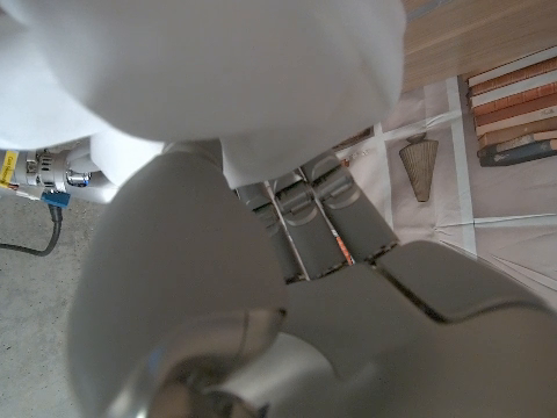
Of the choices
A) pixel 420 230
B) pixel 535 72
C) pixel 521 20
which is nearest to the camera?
pixel 521 20

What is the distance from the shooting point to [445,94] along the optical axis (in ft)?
1.864

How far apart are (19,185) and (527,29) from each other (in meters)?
0.693

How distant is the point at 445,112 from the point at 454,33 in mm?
193

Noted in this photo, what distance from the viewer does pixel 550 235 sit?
18.77 inches

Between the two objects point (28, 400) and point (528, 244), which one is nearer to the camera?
point (528, 244)

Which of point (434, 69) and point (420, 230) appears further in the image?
point (420, 230)

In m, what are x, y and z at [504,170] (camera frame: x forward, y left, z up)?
(0.513, -0.405, 0.064)

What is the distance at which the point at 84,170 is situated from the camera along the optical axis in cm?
27.6

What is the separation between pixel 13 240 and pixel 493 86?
1.169m

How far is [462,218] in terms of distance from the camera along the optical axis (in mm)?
560

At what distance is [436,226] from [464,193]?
80 millimetres

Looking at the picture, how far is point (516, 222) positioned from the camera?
0.504m

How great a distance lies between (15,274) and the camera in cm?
64.4

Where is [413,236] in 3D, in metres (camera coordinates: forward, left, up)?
(0.625, -0.306, -0.059)

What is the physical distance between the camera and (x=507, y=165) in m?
0.509

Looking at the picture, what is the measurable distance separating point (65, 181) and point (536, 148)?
0.713 m

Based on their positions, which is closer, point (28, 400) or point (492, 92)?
point (492, 92)

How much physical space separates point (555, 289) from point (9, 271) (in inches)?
47.49

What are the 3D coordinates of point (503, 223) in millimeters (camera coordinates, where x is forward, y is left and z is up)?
(518, -409, -26)

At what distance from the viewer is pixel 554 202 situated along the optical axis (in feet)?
1.550

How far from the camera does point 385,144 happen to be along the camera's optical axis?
2.159 feet

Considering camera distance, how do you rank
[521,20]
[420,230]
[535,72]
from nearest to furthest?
[521,20] → [535,72] → [420,230]
